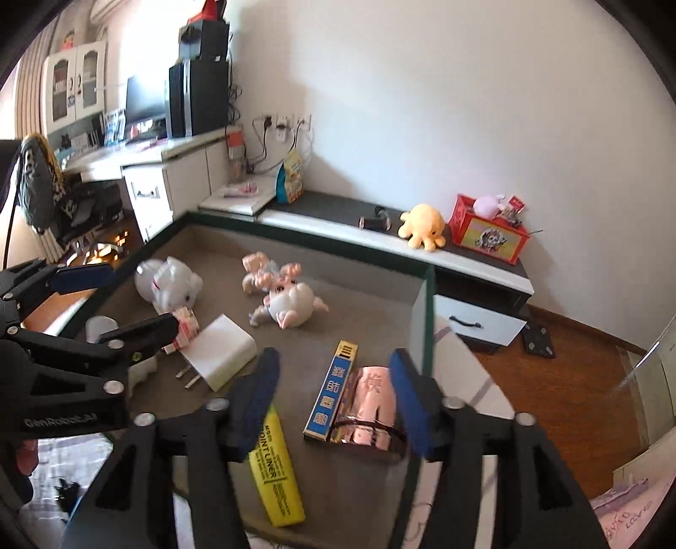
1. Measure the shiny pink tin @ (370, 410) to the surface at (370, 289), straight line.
approximately 14.5 centimetres
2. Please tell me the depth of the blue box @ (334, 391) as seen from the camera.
approximately 16.9 centimetres
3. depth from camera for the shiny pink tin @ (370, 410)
approximately 13.8 centimetres
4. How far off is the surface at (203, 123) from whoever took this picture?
approximately 87.6 centimetres
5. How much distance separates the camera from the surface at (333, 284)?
approximately 27.3 centimetres
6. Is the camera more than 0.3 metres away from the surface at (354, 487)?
nope
